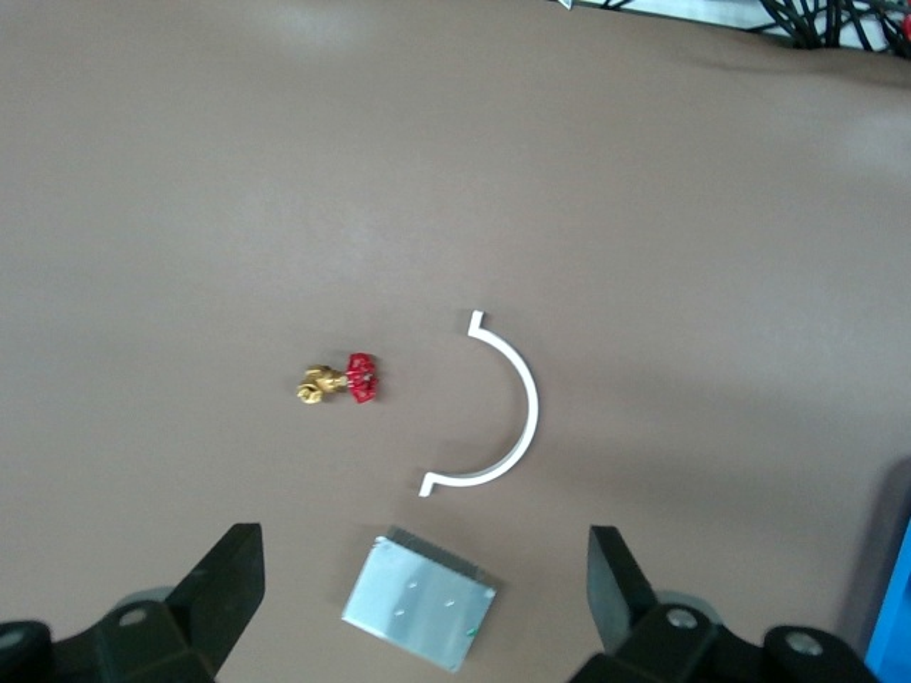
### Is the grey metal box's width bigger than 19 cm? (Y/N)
N

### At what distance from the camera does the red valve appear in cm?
56.1

